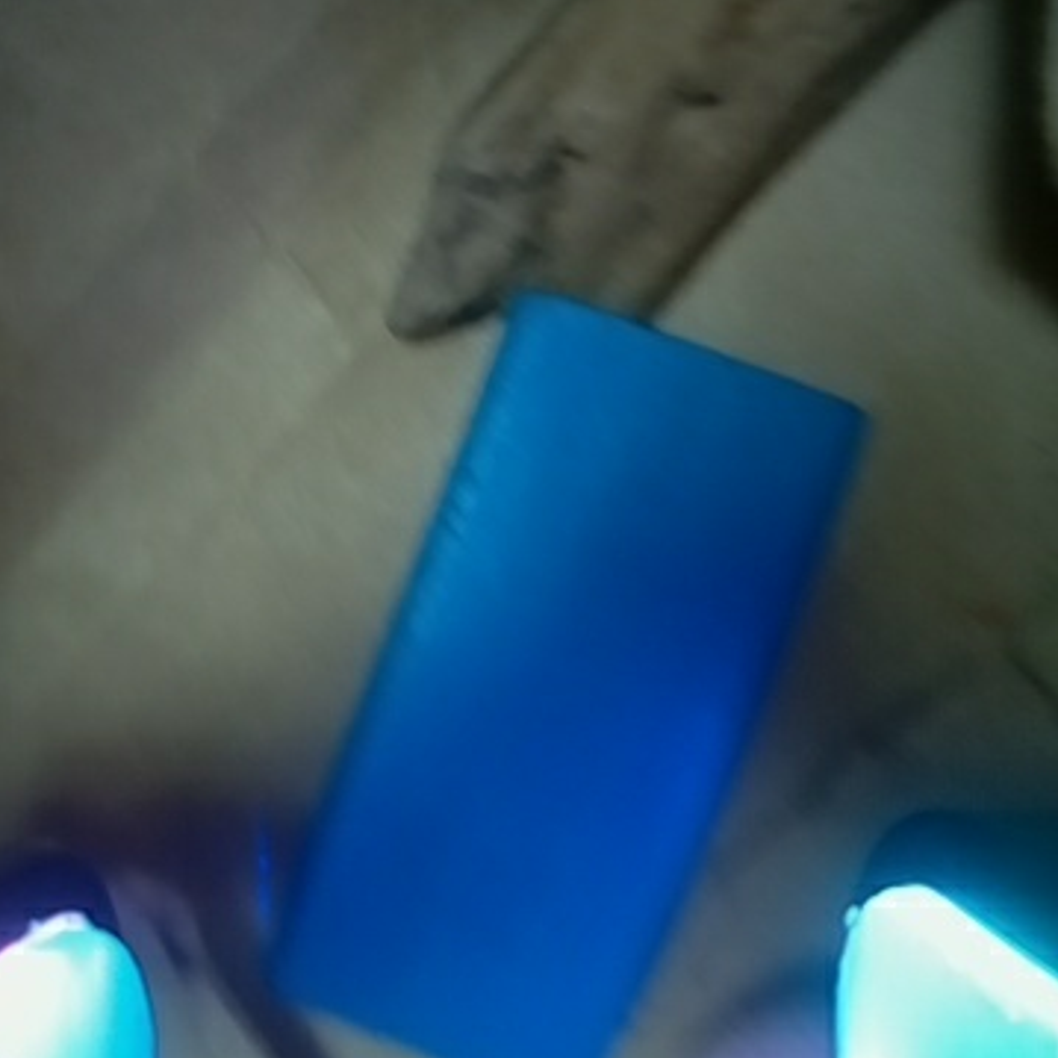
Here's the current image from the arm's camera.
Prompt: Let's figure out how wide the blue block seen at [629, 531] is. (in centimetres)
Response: 2.9 cm.

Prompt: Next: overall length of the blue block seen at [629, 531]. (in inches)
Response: 2.4 in.

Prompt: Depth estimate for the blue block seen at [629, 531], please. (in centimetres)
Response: 7.6 cm.

